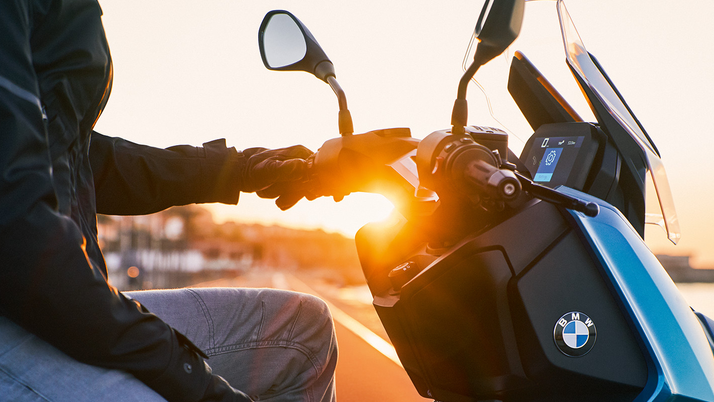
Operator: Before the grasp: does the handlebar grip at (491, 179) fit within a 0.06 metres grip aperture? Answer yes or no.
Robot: Yes.
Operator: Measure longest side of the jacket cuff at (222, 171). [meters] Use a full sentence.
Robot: A ruler laid along the jacket cuff at (222, 171) would read about 0.13 metres.
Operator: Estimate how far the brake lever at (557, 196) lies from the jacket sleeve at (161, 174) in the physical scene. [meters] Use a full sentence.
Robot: Going straight from the jacket sleeve at (161, 174) to the brake lever at (557, 196) covers 0.78 metres.
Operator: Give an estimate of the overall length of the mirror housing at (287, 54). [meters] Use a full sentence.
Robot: Measured end to end, the mirror housing at (287, 54) is approximately 0.27 metres.
